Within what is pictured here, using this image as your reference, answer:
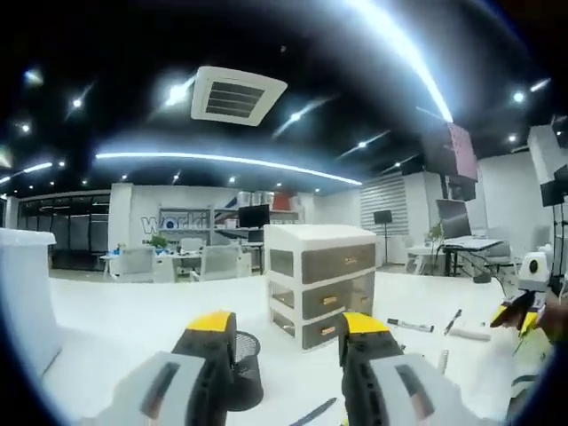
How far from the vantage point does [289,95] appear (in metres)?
2.074

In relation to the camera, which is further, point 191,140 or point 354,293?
point 191,140

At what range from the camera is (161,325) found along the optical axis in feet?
1.203

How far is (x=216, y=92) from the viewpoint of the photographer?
151.1 cm

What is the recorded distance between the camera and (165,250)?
245.6 cm

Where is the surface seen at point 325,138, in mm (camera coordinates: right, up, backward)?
(708, 1650, -3206)

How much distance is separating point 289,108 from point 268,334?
2.783 m

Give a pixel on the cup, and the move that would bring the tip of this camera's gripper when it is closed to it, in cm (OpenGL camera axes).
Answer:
[244, 366], offset (-4.6, -10.6, -3.8)

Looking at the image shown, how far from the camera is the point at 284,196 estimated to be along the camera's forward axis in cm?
594.2

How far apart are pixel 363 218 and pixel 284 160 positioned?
3.032 m

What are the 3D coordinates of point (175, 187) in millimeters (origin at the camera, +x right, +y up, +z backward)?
(-3185, 1079, -4559)

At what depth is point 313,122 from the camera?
2726 mm

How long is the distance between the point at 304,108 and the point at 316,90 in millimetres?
413

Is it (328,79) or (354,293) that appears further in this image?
(328,79)

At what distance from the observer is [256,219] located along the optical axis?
315.6cm

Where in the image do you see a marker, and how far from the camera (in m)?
[409, 326], 0.326 m

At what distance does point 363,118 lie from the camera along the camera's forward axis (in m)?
2.527

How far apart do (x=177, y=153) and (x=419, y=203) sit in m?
5.780

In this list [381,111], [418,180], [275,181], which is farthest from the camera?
[275,181]
